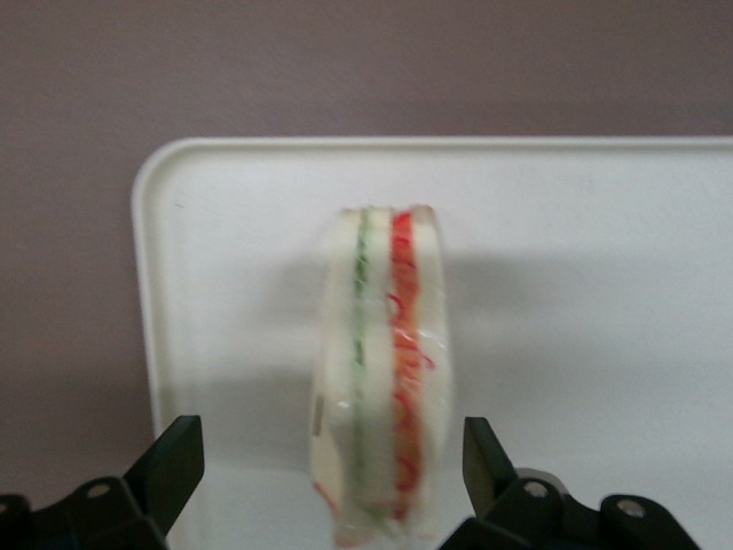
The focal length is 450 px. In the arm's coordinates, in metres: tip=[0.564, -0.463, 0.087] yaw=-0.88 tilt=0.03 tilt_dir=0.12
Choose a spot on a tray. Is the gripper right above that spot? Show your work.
Tray: pixel (589, 258)
Going straight down, the gripper lands at: (336, 423)
Gap right in the picture ≈ 0.132 m
Gap up in the picture ≈ 0.052 m
Picture right, in the arm's axes = (cos(yaw), sin(yaw)) = (cos(-0.88), sin(-0.88)) = (0.637, -0.771)
Picture up, in the arm's axes = (-sin(yaw), cos(yaw)) = (0.771, 0.637)
Move = gap right * picture right + gap up * picture up = 0.132 * (0.637, -0.771) + 0.052 * (0.771, 0.637) = (0.124, -0.069) m
Target = tip + move = (0.564, -0.463) + (0.124, -0.069) = (0.688, -0.532) m
Distance to move = sqrt(0.124^2 + (-0.069)^2) = 0.142 m
Lined up (within 0.02 m)? 0.142 >= 0.02, so no
